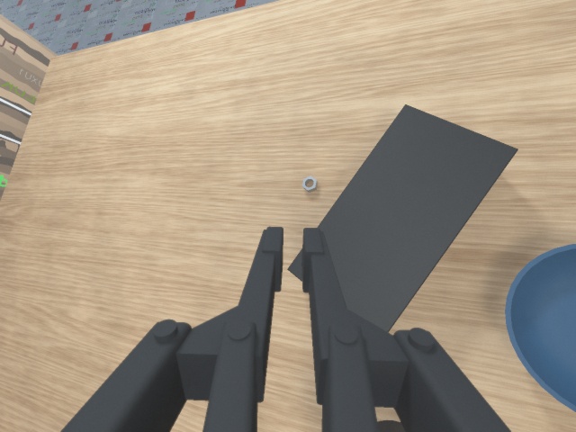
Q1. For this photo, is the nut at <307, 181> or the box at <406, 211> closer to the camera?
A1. The box.

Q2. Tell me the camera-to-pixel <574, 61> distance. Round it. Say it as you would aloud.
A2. Twenty-one centimetres.

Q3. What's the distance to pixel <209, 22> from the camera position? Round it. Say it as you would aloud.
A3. Thirty-seven centimetres.

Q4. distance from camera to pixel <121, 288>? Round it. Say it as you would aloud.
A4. Thirty-one centimetres.

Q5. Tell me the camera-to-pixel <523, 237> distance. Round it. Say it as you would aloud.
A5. Twenty centimetres.

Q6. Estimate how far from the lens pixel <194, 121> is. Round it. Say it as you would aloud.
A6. Thirty-three centimetres.

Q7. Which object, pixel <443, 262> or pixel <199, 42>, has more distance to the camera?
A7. Pixel <199, 42>.

